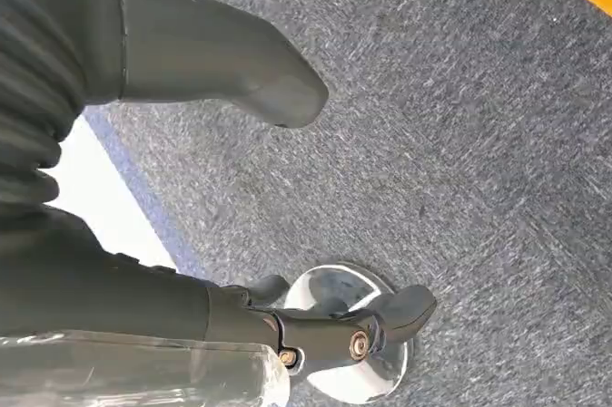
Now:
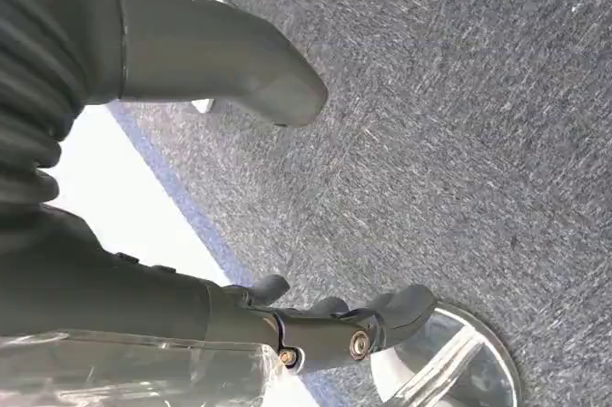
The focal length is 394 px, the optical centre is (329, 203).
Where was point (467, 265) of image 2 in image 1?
[378, 230]
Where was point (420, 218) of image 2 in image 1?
[342, 182]
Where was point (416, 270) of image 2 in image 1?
[333, 232]
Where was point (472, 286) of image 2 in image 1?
[381, 251]
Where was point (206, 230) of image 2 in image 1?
[134, 179]
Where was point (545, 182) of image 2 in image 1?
[454, 158]
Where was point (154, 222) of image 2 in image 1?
[79, 165]
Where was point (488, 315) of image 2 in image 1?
[392, 278]
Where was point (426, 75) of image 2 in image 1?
[360, 43]
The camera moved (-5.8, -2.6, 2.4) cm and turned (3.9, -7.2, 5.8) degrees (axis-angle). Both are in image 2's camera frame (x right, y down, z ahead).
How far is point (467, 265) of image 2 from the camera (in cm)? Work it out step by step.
Match in image 1: (378, 230)
Lens distortion: small
Corrected for the turn = (378, 230) rotated by (-3.9, 7.2, -5.8) degrees = (434, 250)
Parallax in x = 434 - 467 = -33 px
Pixels from centre = 434 - 329 = 105 px
Depth = (focal length * move right - pixels from centre * move ahead) / parallax = (394 * (-5.8) - 105 * 2.4) / (-33) = (-2285.2 - 252) / (-33) = -2537.2 / (-33) = 76.9 cm
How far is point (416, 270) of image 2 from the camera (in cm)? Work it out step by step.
Match in image 1: (333, 232)
Lens distortion: small
Corrected for the turn = (333, 232) rotated by (-3.9, 7.2, -5.8) degrees = (387, 256)
Parallax in x = 387 - 416 = -29 px
Pixels from centre = 387 - 329 = 58 px
Depth = (focal length * move right - pixels from centre * move ahead) / parallax = (394 * (-5.8) - 58 * 2.4) / (-29) = (-2285.2 - 139.2) / (-29) = -2424.4 / (-29) = 83.6 cm
